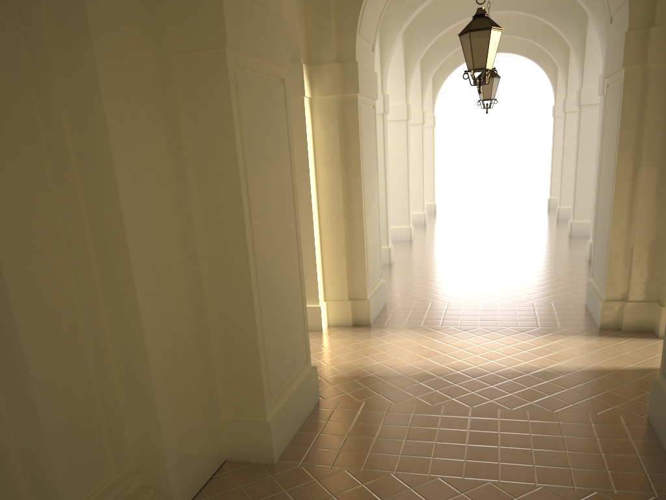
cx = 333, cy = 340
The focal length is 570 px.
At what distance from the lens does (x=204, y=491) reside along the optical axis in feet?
16.5

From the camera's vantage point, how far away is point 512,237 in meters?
17.1

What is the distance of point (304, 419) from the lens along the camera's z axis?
6.21m

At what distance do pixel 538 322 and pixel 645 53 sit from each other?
3885mm

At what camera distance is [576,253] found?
1419 centimetres

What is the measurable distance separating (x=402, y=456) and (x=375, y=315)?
4.73m

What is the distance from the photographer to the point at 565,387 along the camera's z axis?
261 inches

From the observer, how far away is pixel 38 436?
12.2 feet

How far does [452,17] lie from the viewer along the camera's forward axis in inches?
619

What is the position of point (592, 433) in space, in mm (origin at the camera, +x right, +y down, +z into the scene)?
(2532, 905, 5551)

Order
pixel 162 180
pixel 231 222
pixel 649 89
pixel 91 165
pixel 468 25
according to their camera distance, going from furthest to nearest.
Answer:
pixel 649 89 > pixel 468 25 > pixel 231 222 > pixel 162 180 > pixel 91 165

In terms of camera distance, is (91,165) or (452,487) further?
(452,487)

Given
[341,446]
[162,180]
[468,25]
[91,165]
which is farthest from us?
[468,25]

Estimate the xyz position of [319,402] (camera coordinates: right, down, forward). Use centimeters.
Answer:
(-16, 72, 669)

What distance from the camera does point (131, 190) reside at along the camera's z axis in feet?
13.1

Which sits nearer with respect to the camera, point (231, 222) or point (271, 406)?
point (231, 222)

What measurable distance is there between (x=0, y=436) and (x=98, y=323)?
38.5 inches

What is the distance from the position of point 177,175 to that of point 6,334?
1.83m

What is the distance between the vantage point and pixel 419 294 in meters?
11.3

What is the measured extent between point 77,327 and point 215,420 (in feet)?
5.57

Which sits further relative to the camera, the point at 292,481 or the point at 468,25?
the point at 468,25

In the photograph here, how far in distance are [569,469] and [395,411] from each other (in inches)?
76.5

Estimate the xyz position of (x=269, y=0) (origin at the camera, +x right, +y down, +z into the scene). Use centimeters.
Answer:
(-57, -307, 514)
